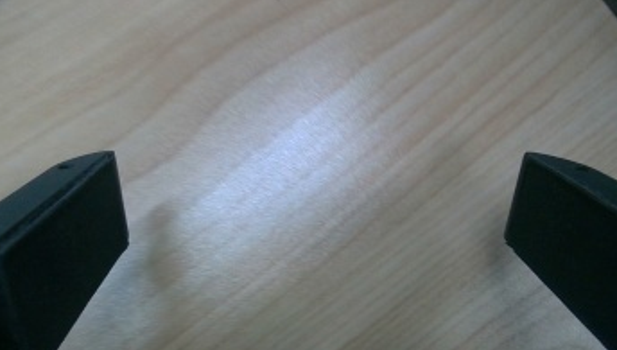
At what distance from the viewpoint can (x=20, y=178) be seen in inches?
4.28

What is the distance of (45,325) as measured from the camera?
0.061m

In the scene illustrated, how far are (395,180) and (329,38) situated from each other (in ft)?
0.171

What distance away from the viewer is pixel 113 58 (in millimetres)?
122

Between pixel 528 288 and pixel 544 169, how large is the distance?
0.148 feet

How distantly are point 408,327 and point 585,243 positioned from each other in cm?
4.9

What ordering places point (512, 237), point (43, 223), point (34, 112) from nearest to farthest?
point (43, 223), point (512, 237), point (34, 112)

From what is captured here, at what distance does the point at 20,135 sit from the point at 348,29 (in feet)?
0.353

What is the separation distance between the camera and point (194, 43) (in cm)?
12.6

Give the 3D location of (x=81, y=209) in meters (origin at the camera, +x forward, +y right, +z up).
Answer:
(0.070, -0.042, -0.006)

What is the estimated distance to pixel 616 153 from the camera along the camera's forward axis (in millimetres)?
123

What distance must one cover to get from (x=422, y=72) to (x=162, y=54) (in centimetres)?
8.4

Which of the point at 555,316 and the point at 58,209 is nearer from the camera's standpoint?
the point at 58,209

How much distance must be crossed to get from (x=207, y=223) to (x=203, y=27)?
2.58 inches

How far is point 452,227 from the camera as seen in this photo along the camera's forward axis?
4.44 inches

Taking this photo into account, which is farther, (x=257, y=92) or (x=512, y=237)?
(x=257, y=92)

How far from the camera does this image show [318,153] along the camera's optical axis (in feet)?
0.384

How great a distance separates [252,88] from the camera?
0.400 ft

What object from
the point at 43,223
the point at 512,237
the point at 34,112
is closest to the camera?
the point at 43,223

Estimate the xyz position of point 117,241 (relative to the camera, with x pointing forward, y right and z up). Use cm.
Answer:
(8.2, -4.1, -1.4)

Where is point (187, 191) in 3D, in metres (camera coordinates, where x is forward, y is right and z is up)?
(0.111, -0.035, -0.005)

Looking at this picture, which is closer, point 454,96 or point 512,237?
point 512,237

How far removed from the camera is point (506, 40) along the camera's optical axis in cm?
13.3
